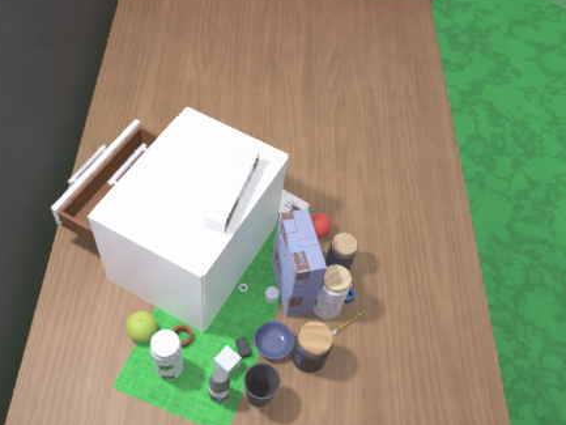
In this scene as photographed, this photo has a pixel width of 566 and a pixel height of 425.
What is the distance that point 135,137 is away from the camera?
1.404 metres

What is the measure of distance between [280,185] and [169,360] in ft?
1.489

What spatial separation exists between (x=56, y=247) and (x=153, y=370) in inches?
15.49

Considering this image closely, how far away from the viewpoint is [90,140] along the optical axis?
1.562 m

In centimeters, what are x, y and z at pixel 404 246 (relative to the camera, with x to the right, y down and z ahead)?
(30.5, 8.6, 147.0)

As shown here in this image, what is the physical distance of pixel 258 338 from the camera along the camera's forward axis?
1273mm

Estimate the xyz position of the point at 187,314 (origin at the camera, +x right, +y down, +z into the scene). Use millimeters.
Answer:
(-207, 221, 1242)

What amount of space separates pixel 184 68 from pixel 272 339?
35.35 inches

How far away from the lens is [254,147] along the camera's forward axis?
1.264 metres

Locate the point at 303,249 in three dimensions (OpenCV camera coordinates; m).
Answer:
(0.042, 0.075, 1.186)

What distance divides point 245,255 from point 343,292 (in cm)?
23.6

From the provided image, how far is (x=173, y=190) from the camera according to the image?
117.6 centimetres

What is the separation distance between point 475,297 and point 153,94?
3.394 feet

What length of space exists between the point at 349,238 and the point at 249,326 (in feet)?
1.000

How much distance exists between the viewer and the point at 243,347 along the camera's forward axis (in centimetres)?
125.3

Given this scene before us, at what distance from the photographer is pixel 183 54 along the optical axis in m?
1.792

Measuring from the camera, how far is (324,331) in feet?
3.906

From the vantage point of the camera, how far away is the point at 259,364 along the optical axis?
1.156 metres
